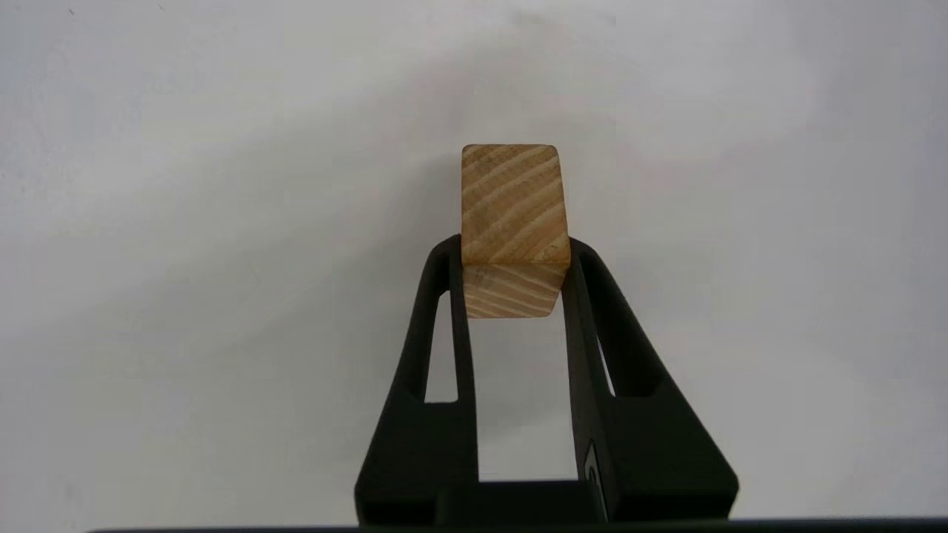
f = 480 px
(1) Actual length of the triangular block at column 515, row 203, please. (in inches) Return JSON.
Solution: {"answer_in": 1.9}
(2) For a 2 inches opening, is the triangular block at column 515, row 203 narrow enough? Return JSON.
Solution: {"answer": true}
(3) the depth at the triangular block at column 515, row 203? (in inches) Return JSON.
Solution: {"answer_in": 4.7}
